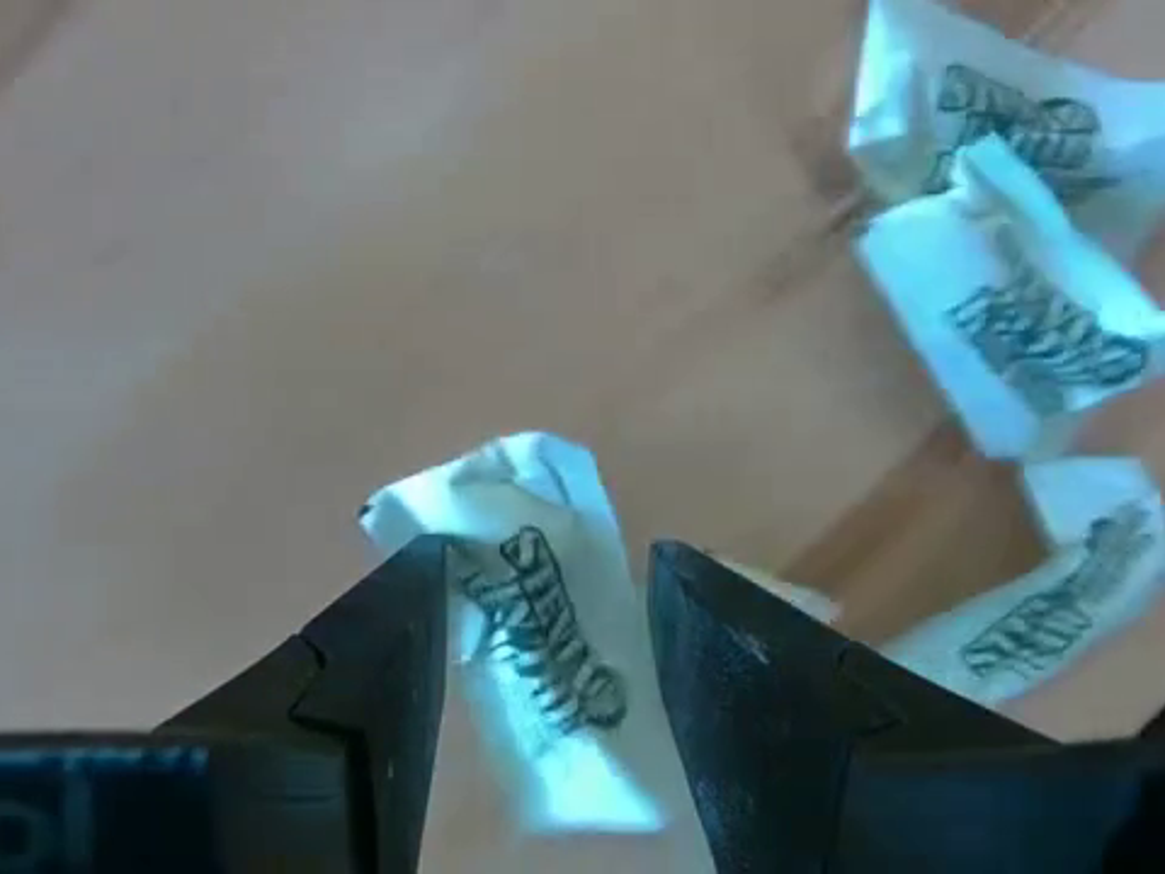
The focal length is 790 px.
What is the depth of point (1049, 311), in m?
0.12
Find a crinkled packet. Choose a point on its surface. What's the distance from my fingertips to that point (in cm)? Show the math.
Where the fingertips would meet: at (559, 582), depth ~ 11.0 cm
Crinkled packet: at (1040, 328), depth ~ 11.7 cm
Forward = object depth - fingertip depth = 11.7 - 11.0 = 0.7 cm
Right of the fingertips ~ 7.3 cm
Down from the fingertips ~ -3.6 cm
Total distance = sqrt(forward**2 + right**2 + down**2) = sqrt(0.7**2 + 7.3**2 + (-3.6)**2) = 8.2 cm
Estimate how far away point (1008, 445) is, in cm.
13.1
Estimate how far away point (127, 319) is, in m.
0.09
